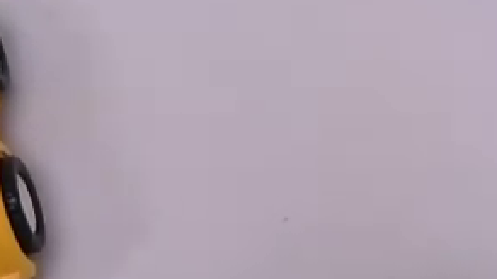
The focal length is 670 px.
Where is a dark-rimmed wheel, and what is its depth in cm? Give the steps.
Pixel: (16, 182)
Edge pixels: (9, 155), (35, 253)
Size in the image = sqrt((35 - 9)^2 + (253 - 155)^2) = 101 px
Actual size ≈ 2.5 cm
Depth = focal length * actual size / size in the image = 670 * 2.5 / 101 = 16.6 cm
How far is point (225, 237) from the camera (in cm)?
18.8
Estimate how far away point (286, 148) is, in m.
0.197
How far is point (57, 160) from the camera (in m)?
0.191
